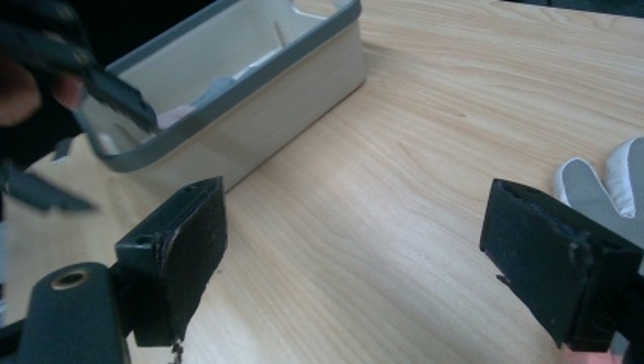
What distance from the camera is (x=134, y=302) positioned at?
6.4cm

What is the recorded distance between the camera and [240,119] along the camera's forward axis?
0.272 metres

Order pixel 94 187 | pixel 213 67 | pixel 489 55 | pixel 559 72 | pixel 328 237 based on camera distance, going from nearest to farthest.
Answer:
1. pixel 328 237
2. pixel 559 72
3. pixel 489 55
4. pixel 94 187
5. pixel 213 67

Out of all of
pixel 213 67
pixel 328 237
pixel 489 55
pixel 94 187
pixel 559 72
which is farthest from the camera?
pixel 213 67

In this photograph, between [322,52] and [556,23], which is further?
[556,23]

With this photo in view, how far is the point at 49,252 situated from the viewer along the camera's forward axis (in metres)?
0.318

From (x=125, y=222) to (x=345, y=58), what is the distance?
0.266 meters

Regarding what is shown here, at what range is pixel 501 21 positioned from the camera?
14.30 inches

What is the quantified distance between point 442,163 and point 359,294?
0.124 metres

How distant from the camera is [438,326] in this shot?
0.188m

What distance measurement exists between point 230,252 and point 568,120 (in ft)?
0.937

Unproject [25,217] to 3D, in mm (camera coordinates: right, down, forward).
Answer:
(-333, 41, 368)

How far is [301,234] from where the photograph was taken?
0.838 ft

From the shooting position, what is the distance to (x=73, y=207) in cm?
15.5

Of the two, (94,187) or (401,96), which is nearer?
(401,96)

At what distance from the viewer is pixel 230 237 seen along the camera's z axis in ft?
0.896

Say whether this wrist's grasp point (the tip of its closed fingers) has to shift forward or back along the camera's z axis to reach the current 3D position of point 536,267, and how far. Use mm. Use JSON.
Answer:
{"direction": "back", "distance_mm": 38}

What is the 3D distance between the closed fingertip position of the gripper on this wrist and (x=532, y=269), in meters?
0.056

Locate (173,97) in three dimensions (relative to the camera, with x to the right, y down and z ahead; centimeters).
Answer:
(-18.2, -10.4, 40.7)

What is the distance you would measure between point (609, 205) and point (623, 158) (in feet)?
0.135

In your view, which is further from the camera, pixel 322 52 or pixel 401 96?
pixel 401 96

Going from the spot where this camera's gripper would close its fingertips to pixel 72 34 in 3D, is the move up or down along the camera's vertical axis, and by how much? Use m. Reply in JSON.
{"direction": "up", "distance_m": 0.082}

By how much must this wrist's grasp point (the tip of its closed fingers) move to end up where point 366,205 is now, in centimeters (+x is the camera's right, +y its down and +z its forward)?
(2.6, 1.2, 14.4)

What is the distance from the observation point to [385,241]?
232mm

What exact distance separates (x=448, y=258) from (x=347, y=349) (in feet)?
0.280

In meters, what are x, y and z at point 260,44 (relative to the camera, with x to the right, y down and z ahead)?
(-0.083, -0.186, 0.448)
